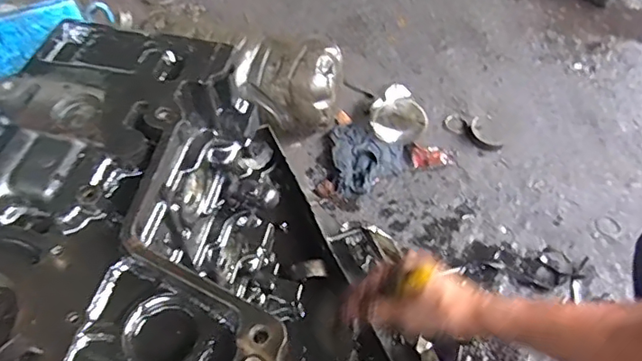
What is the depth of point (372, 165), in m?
0.963
